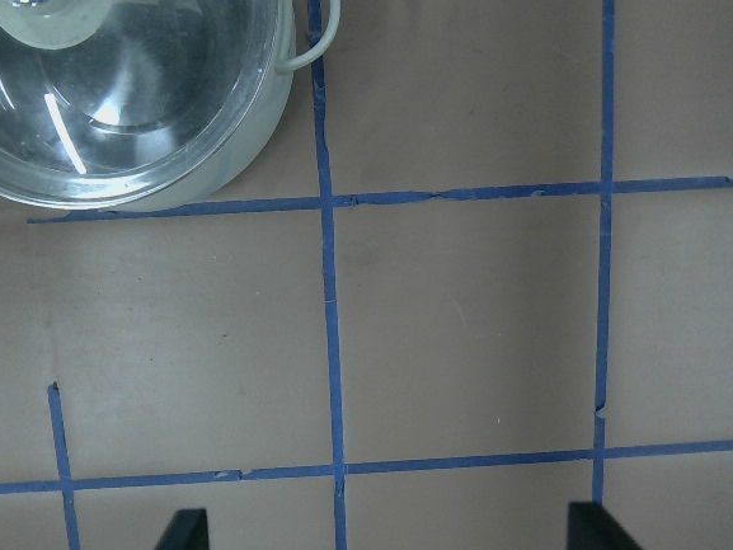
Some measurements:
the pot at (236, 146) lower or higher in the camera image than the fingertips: higher
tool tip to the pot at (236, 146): 11.6 inches
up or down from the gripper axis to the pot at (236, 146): up
